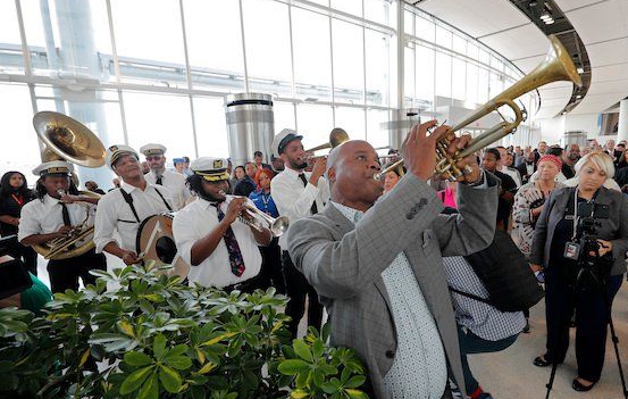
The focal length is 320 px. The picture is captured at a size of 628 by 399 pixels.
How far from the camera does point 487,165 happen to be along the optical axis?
12.7ft

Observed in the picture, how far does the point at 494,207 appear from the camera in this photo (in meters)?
1.26

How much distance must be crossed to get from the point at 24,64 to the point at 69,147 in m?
4.42

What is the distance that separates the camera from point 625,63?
1174 cm

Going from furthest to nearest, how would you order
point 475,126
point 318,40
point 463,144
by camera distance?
point 318,40 → point 475,126 → point 463,144

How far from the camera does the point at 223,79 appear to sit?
8691mm

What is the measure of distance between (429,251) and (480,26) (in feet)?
42.0

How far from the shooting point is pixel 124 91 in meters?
7.55

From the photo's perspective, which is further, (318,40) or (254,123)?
(318,40)

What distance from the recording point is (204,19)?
26.8 ft

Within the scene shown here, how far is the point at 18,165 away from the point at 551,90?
22.2 m

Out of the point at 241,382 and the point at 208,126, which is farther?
the point at 208,126

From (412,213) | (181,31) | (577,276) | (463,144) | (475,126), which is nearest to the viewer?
(412,213)

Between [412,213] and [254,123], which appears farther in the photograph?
[254,123]

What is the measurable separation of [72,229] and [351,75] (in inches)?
370

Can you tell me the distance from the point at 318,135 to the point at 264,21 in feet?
12.3

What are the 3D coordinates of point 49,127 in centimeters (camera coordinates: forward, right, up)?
(386, -285, 81)

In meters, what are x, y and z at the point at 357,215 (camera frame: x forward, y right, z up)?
(1.28, 0.19, -0.06)

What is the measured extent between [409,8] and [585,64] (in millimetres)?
10665

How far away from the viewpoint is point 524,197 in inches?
128

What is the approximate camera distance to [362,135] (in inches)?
458

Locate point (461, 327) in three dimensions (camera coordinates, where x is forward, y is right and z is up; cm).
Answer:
(159, 78, -66)

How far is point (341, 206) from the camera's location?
1274 millimetres
